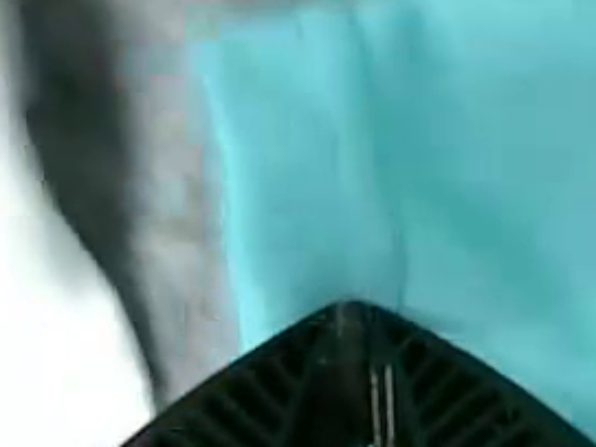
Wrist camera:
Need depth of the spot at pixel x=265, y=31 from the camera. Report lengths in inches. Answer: about 5.1 inches
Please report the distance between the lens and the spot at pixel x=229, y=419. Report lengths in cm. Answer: about 11.1 centimetres
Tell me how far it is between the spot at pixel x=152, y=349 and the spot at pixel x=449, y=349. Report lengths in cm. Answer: about 4.6 centimetres
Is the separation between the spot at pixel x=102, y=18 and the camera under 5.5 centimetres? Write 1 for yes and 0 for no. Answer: 0
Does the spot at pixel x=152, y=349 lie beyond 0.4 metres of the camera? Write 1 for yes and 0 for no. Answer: 0
